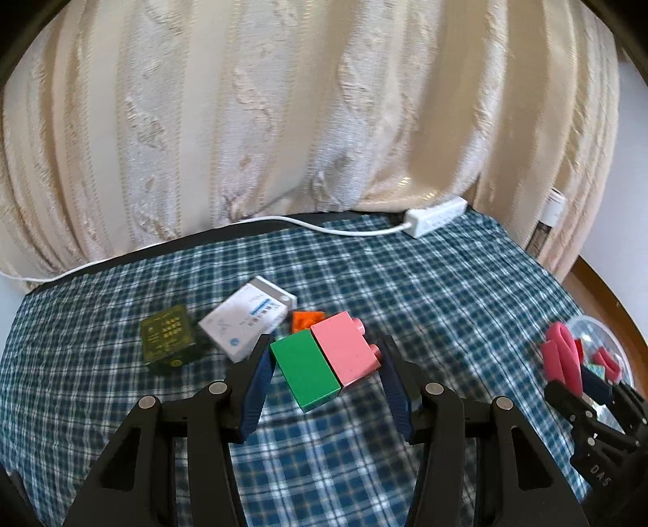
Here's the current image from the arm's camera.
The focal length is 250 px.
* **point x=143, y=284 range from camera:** 32 centimetres
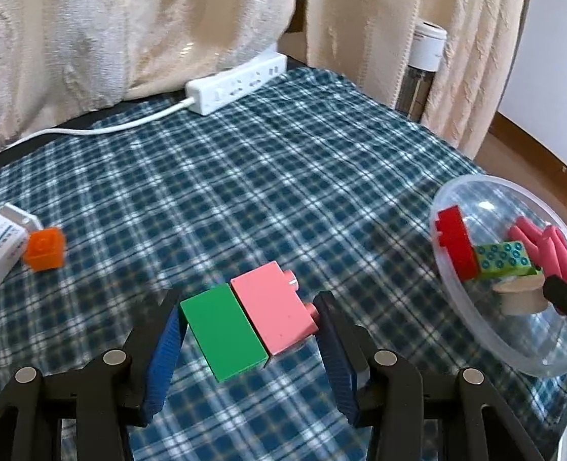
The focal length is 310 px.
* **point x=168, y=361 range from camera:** 9 centimetres
